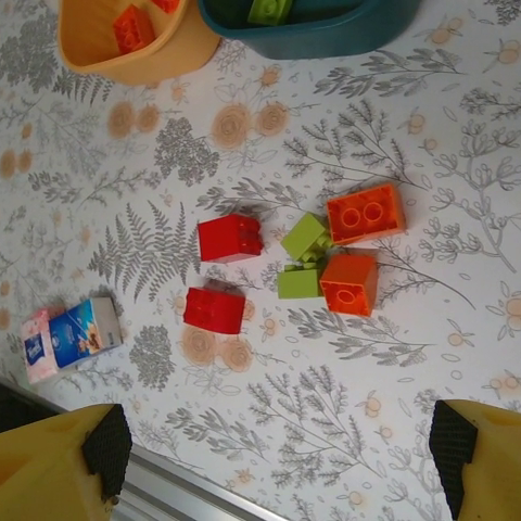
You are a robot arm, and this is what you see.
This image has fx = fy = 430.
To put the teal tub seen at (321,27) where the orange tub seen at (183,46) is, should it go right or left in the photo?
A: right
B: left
B
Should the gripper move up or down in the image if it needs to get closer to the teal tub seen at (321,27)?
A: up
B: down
A
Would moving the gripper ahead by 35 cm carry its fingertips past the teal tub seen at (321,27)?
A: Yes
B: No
A
